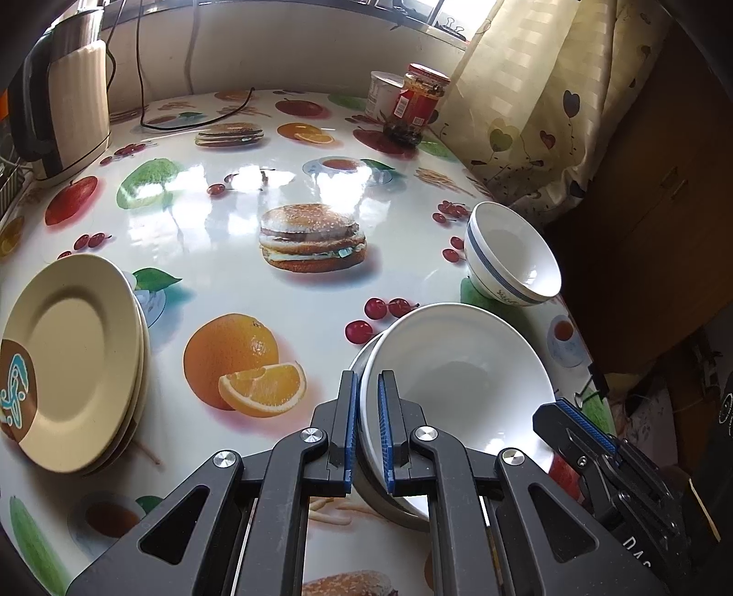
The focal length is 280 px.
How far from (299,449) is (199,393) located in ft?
0.38

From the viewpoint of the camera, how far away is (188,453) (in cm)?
12.6

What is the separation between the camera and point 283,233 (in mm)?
229

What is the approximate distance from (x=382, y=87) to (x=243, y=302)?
1.371 ft

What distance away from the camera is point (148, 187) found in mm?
208

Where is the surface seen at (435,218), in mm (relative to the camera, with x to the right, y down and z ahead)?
(82, -102, 306)

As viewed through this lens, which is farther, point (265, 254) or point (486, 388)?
point (265, 254)

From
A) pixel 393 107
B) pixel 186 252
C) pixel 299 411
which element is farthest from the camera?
pixel 393 107

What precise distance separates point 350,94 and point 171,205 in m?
0.48

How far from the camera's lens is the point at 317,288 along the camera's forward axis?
210mm

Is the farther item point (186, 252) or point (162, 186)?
point (162, 186)

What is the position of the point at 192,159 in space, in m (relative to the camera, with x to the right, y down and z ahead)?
(-0.197, -0.170, 0.246)

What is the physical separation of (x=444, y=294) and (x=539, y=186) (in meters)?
0.52

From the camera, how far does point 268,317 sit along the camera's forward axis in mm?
187

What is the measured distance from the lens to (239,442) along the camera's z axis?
0.461ft

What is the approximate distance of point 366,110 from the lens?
0.43m

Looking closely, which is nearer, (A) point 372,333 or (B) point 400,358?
(B) point 400,358

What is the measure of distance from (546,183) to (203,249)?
2.281 feet

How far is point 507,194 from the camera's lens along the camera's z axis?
1.762ft

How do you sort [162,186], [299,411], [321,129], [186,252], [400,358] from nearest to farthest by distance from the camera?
[400,358] → [299,411] → [186,252] → [162,186] → [321,129]

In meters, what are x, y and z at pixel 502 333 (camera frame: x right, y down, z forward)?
(0.078, 0.015, 0.145)

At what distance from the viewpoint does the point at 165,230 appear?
7.57 inches

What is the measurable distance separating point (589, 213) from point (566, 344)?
0.74 m
